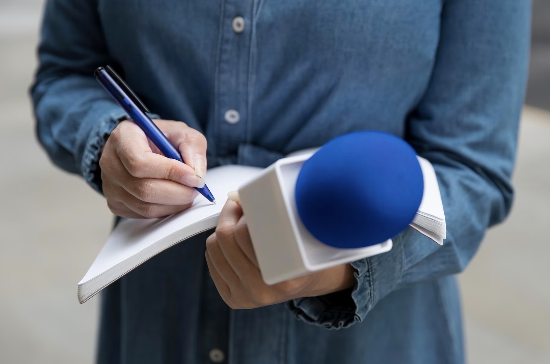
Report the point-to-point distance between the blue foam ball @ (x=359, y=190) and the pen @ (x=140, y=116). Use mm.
approx. 216 millimeters
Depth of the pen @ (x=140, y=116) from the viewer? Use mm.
approx. 617 millimeters
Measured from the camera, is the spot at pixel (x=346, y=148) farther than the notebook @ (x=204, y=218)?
no
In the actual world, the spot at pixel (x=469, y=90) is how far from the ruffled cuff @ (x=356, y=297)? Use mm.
approx. 217 millimeters
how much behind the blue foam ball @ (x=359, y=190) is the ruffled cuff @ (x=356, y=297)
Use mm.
approx. 145 millimeters
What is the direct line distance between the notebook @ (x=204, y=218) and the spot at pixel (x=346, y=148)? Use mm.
approx. 137 millimeters
